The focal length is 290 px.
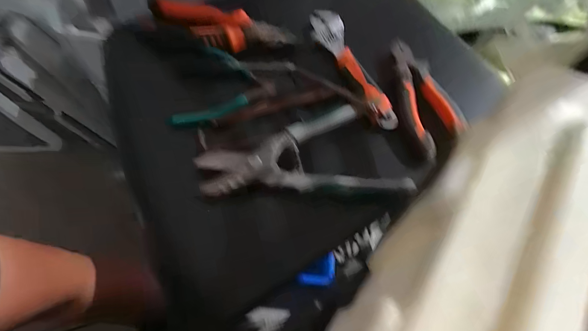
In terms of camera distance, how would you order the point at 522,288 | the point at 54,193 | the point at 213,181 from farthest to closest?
the point at 54,193 > the point at 213,181 > the point at 522,288

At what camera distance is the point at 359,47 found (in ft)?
2.314

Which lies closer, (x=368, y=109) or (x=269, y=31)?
(x=368, y=109)

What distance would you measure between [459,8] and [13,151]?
118.5cm

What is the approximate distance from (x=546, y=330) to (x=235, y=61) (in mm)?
349

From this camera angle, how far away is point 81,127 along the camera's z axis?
2.367ft

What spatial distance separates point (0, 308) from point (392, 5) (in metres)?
0.746

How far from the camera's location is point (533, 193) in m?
0.106

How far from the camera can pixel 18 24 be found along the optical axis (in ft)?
1.740

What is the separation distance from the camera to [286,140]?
0.276 metres

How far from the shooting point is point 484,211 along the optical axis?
0.350ft

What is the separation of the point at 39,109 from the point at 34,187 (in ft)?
1.027

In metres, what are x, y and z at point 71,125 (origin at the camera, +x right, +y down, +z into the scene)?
(-0.543, -0.098, 0.717)

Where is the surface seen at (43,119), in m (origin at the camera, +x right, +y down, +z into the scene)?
(-0.602, -0.110, 0.707)

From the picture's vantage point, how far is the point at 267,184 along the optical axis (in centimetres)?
26.5

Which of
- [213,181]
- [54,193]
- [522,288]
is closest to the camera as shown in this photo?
[522,288]

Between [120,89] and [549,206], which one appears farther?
[120,89]

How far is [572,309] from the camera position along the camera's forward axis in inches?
3.27

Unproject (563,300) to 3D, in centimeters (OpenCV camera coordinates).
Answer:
(8.0, 4.0, 8.4)

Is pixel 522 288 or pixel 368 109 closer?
pixel 522 288

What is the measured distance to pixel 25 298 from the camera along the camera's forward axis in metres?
0.269

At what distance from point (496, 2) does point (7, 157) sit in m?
1.293

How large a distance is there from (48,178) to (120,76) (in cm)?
56.3
